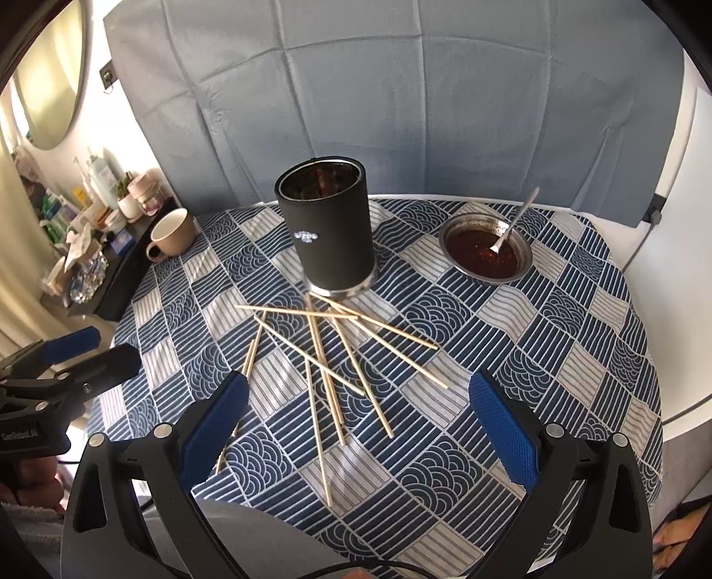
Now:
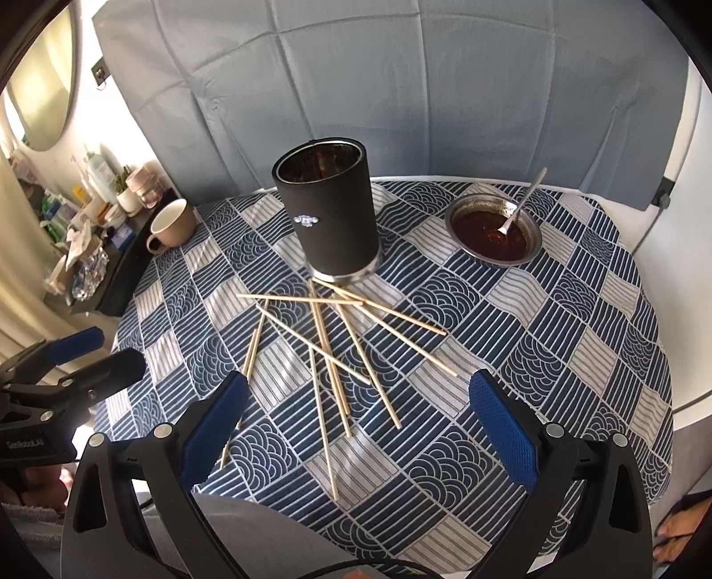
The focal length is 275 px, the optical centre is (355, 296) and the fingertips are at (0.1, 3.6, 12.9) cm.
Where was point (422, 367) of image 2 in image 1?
[414, 380]
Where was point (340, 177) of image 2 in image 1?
[340, 196]
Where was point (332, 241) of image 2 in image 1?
[330, 257]
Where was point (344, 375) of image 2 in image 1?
[338, 386]
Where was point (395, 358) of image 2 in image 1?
[388, 371]
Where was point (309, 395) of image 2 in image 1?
[304, 404]
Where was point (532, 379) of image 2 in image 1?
[521, 391]
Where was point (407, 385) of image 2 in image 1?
[399, 396]
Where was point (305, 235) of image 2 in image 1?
[303, 250]
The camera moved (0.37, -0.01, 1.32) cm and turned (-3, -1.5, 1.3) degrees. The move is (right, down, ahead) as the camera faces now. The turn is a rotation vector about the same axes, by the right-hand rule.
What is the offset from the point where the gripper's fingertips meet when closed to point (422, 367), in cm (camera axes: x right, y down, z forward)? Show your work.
In image 1: (414, 380)
Lens distortion: small
With the camera's turn undone = (414, 380) rotated by (3, 1.5, -1.3) degrees = (422, 364)
Parallax in y = 364 - 367 = -3 px, too small to triangulate
Depth ~ 29.3 cm
Right of the camera ~ 7.5 cm
Down from the camera ~ 8.0 cm
From the fingertips = (right, down, depth) - fingertips = (7.5, 8.0, 29.3) - (0.1, 3.6, 12.9) = (7.4, 4.4, 16.4) cm
Would the fingertips close on that exact spot? no
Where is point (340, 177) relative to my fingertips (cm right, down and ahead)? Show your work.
In image 1: (340, 196)
Lens distortion: small
With the camera's turn undone = (340, 196) rotated by (3, 1.5, -1.3) degrees = (345, 180)
Parallax in x = 345 - 340 = 5 px, too small to triangulate
Depth ~ 25.1 cm
Right of the camera ~ -1.5 cm
Down from the camera ~ -11.7 cm
From the fingertips = (right, down, depth) - fingertips = (-1.5, -11.7, 25.1) - (0.1, 3.6, 12.9) = (-1.6, -15.3, 12.2) cm
Would the fingertips close on that exact spot? no
